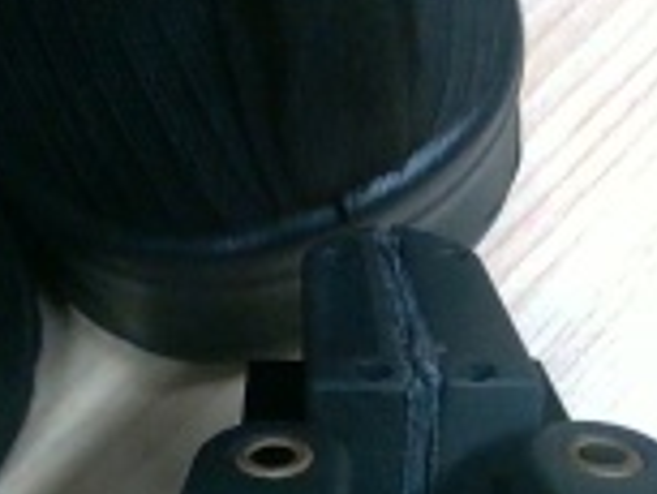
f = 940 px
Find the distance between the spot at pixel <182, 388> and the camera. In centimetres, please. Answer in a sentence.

The range from the camera to the spot at pixel <182, 388> is 14.6 centimetres.

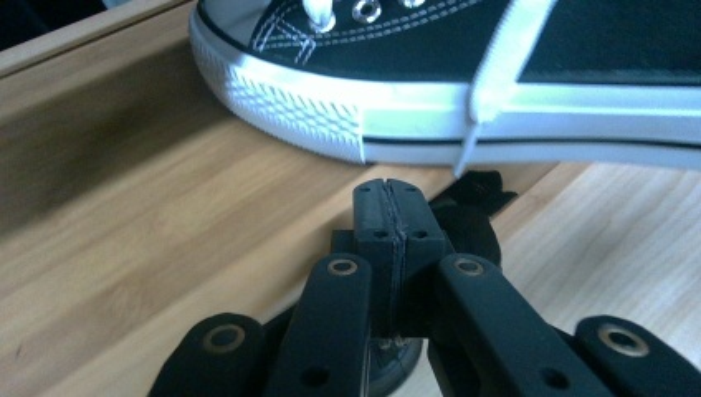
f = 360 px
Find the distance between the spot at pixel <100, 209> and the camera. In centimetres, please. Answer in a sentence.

The range from the camera to the spot at pixel <100, 209> is 14.1 centimetres.

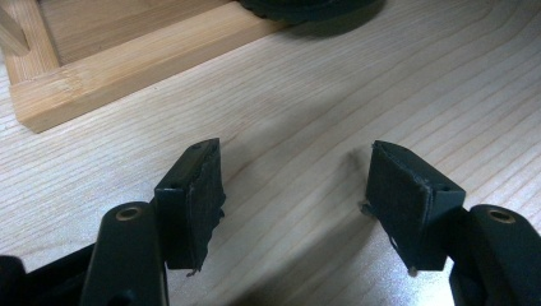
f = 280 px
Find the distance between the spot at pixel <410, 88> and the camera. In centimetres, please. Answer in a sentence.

The range from the camera to the spot at pixel <410, 88> is 13.1 centimetres.

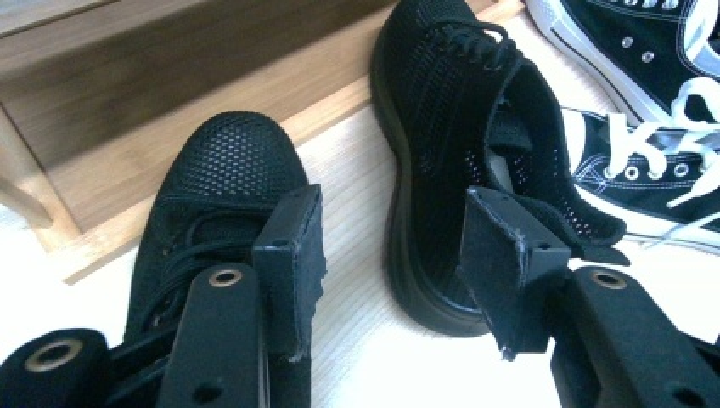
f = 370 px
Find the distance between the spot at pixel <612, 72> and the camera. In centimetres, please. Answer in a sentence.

The range from the camera to the spot at pixel <612, 72> is 34.2 centimetres.

